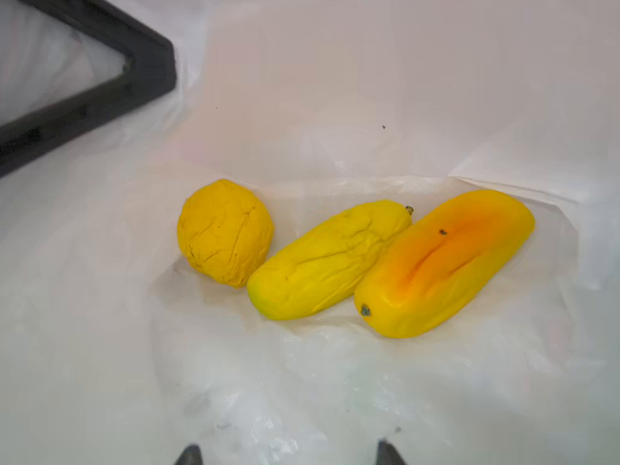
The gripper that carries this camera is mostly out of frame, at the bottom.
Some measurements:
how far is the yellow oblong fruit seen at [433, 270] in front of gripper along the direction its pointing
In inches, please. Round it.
Estimated 5in.
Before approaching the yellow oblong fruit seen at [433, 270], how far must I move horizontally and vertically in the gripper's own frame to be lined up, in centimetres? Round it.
It's 8cm right and 3cm down in the gripper's frame.
